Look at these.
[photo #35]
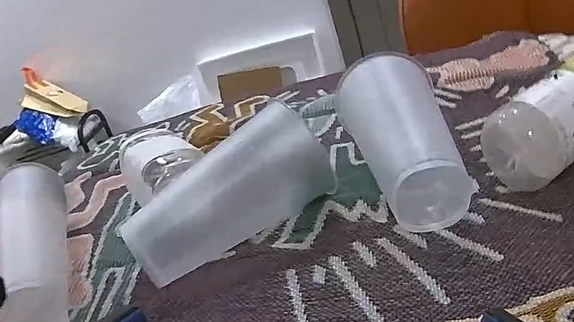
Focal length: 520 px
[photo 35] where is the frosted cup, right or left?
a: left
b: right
b
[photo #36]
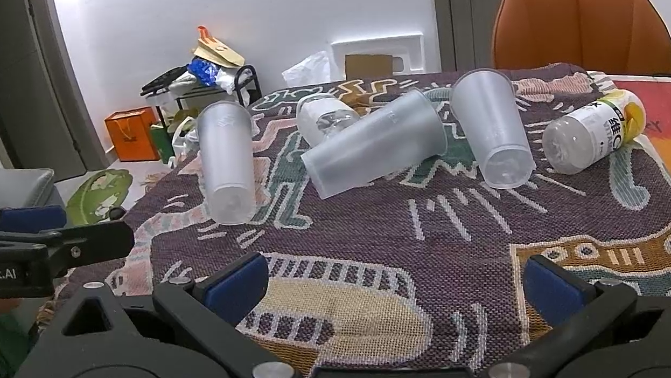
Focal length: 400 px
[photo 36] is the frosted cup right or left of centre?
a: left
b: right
b
